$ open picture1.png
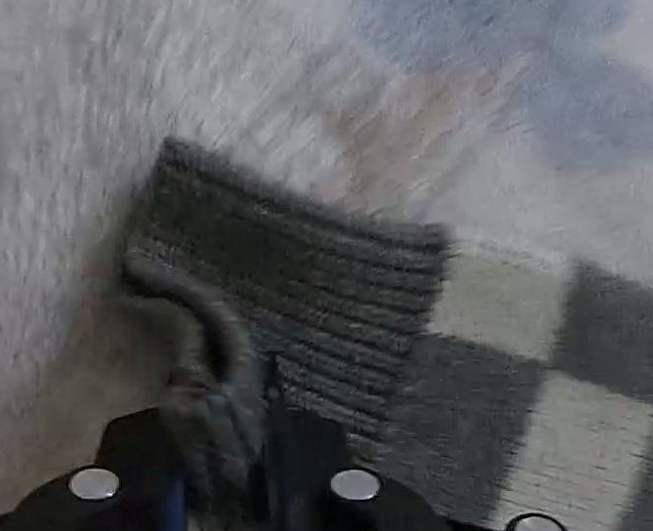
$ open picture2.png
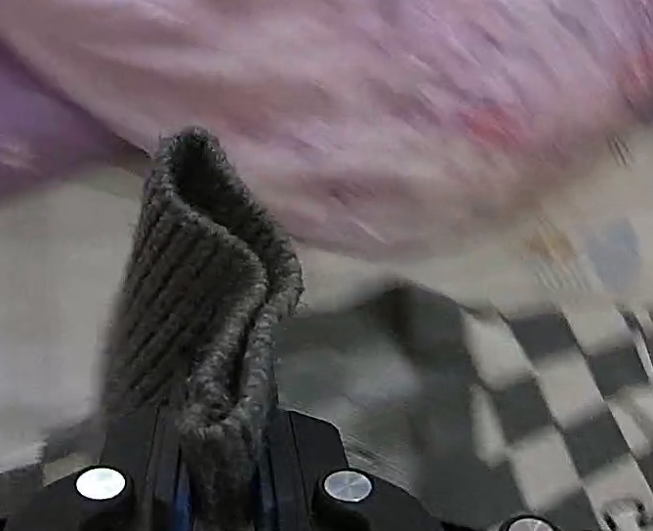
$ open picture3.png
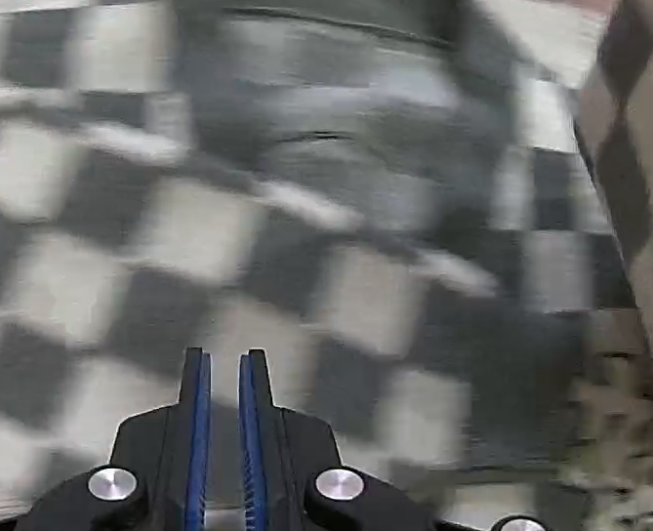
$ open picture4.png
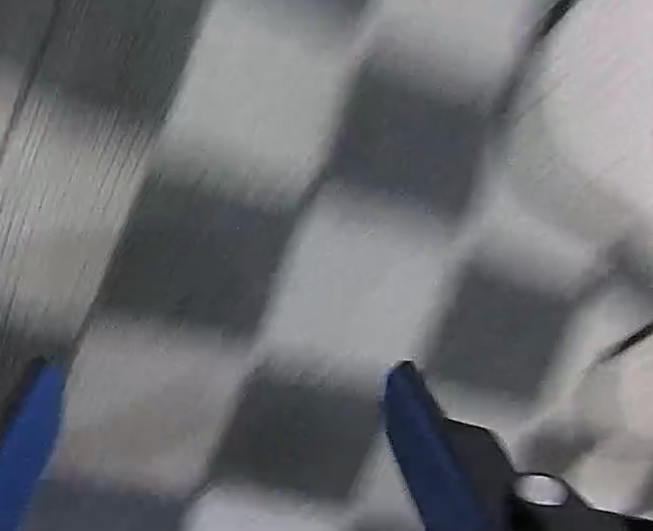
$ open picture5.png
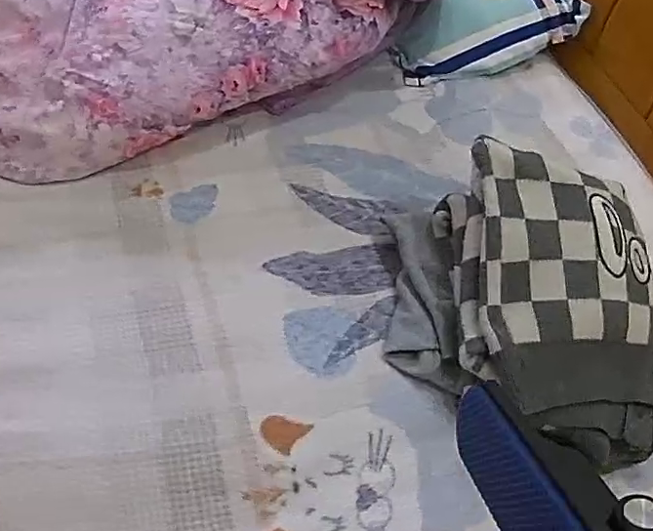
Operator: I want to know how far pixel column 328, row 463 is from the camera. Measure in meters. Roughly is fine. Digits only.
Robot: 0.58
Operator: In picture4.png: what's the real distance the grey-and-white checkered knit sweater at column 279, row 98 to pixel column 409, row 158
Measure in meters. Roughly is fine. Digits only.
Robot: 0.05
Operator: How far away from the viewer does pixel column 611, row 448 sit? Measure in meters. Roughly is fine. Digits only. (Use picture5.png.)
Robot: 0.60
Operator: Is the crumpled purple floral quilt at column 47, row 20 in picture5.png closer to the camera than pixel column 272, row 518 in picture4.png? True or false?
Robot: false
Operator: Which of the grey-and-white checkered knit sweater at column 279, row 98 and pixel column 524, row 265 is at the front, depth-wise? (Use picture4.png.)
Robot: grey-and-white checkered knit sweater at column 279, row 98
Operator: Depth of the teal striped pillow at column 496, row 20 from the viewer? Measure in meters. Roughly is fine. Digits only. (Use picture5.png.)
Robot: 0.98
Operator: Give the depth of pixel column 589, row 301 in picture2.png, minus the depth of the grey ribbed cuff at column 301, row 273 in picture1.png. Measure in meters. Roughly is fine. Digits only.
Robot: 0.37
